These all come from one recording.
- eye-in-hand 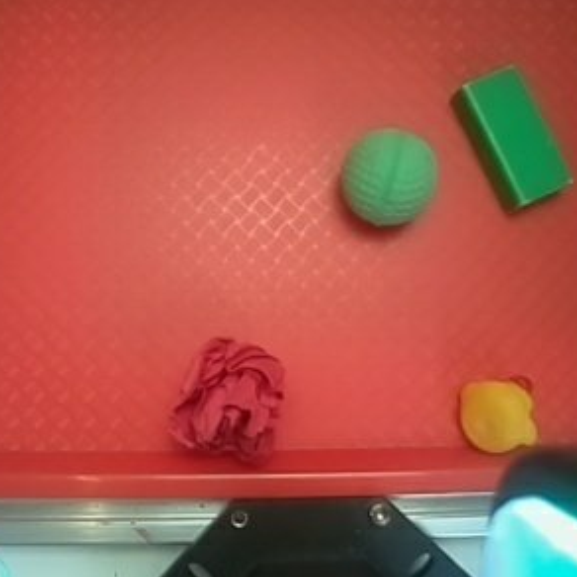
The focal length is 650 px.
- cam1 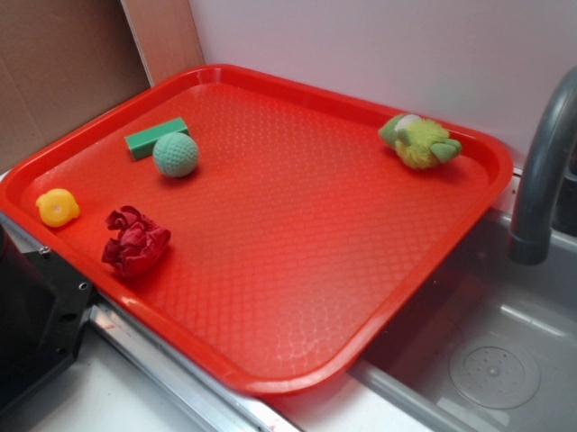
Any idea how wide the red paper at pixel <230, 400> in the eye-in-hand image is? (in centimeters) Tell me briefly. About 4.2 cm.
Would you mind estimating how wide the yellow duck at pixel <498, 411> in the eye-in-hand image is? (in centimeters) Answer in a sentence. That'd be about 3.4 cm.
